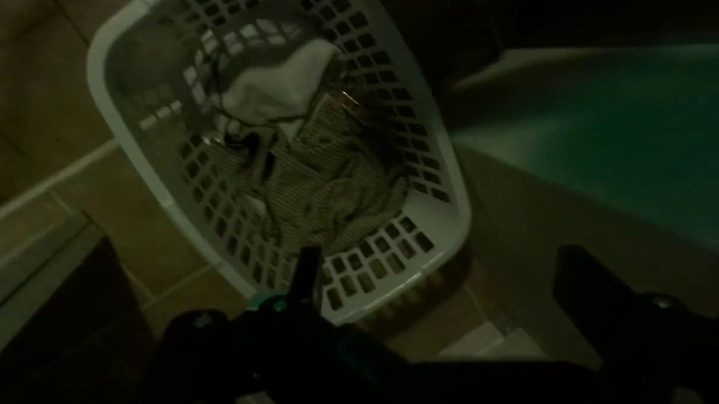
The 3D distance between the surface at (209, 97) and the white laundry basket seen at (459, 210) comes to 49.5 centimeters.
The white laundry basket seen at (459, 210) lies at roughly 78.9 centimeters from the camera.
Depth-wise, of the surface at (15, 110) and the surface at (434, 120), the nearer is the surface at (434, 120).
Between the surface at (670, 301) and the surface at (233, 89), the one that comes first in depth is the surface at (670, 301).
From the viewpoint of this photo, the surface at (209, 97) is 78.5 centimeters away.
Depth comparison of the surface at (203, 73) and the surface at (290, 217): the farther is the surface at (290, 217).
